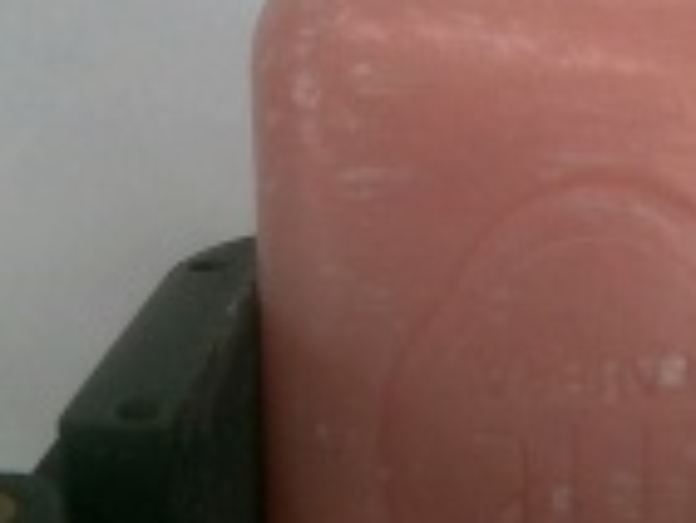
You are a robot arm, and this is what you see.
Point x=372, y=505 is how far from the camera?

About 8.2 cm.

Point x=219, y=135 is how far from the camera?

About 13.2 cm.

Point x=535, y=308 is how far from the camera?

About 7.7 cm.

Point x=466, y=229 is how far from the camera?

About 7.9 cm.

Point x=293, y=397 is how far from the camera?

About 8.4 cm.

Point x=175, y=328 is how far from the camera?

About 8.3 cm.

